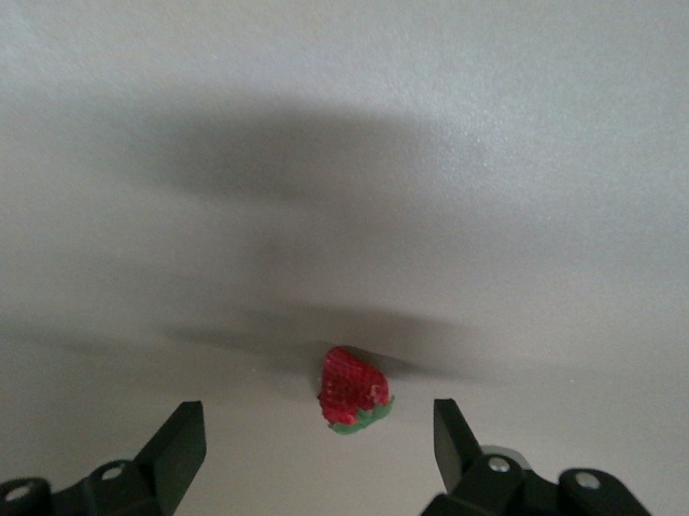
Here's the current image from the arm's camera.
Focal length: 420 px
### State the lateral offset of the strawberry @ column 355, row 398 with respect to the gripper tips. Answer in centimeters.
About 1.5 cm to the right.

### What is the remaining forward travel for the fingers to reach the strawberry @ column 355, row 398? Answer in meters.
About 0.014 m, forward only.

